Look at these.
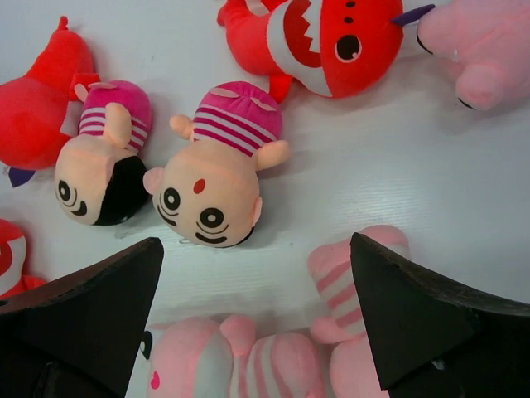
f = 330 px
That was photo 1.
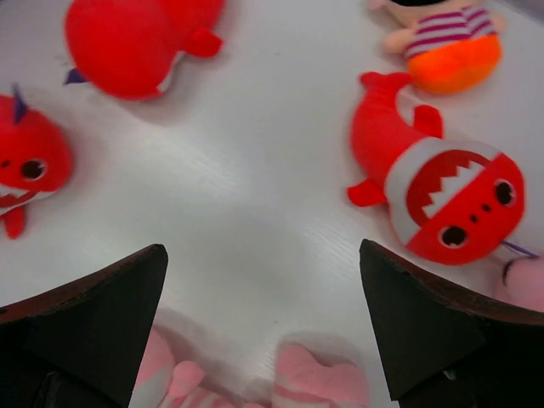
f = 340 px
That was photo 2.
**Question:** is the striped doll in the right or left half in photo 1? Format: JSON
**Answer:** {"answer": "left"}

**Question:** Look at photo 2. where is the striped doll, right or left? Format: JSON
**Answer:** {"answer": "right"}

